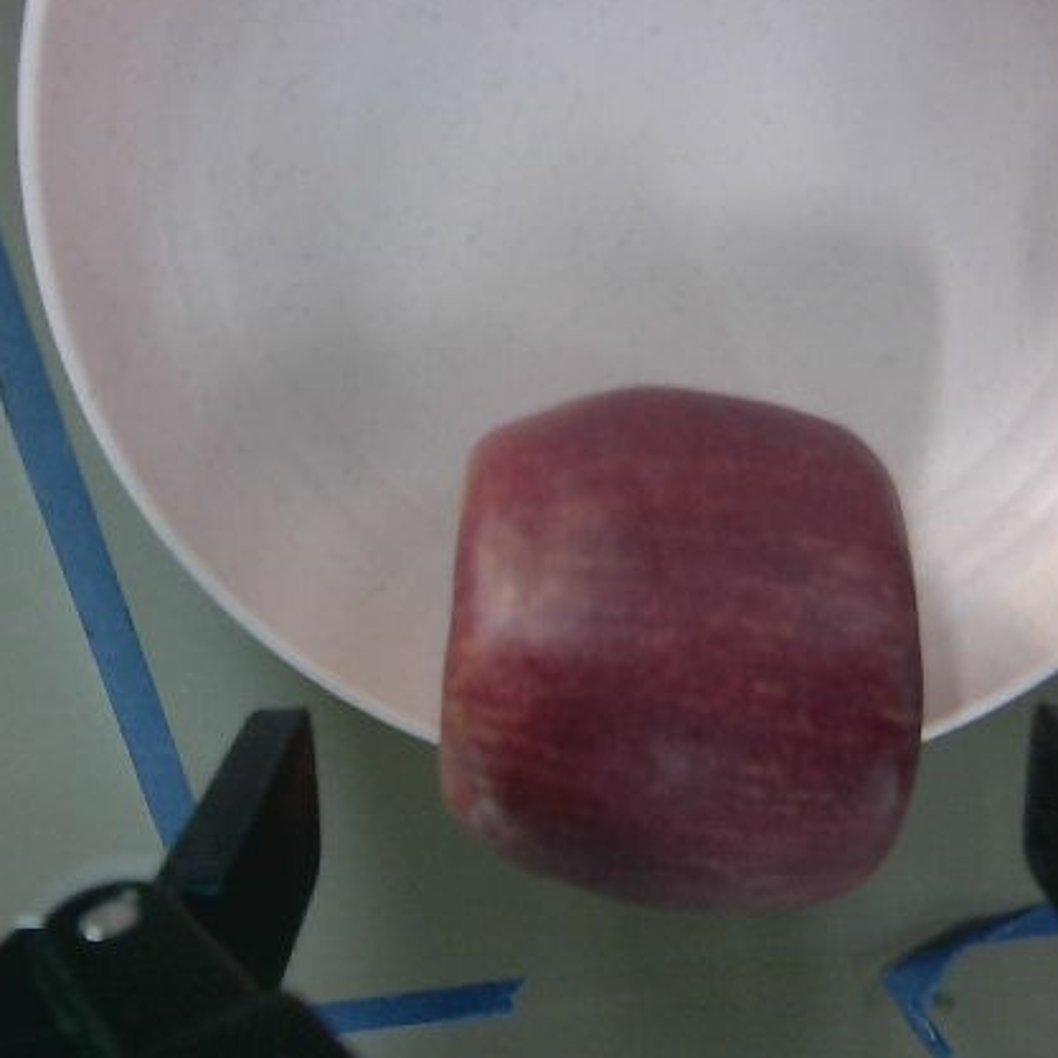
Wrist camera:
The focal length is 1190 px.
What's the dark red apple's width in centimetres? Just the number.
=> 6.1
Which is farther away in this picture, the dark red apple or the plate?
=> plate
